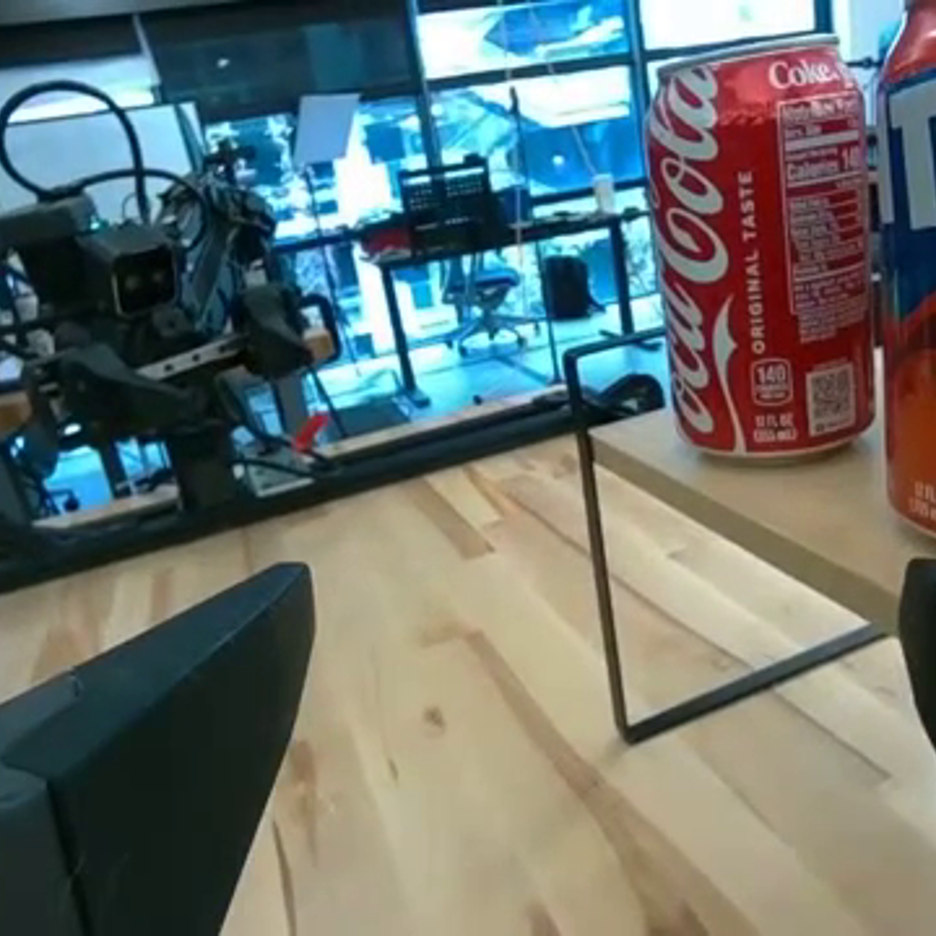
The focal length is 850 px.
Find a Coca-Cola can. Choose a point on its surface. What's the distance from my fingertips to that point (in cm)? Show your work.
Where the fingertips would meet: at (629, 611), depth: about 10.9 cm
Coca-Cola can: at (757, 113), depth: about 22.3 cm
Ahead = object depth - fingertip depth = 22.3 - 10.9 = 11.4 cm
Right of the fingertips: about 4.5 cm
Down from the fingertips: about -11.2 cm
Total distance = sqrt(ahead^2 + right^2 + down^2) = sqrt(11.4^2 + 4.5^2 + (-11.2)^2) = 16.6 cm
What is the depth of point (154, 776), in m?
0.071
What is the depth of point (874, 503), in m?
0.229
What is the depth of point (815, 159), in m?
0.225
